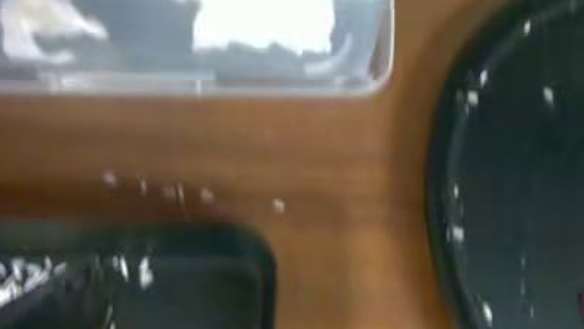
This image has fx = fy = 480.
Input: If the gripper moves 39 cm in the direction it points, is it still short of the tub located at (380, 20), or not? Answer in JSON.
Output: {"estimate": false}
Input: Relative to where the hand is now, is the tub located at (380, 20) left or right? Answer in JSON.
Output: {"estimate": "right"}
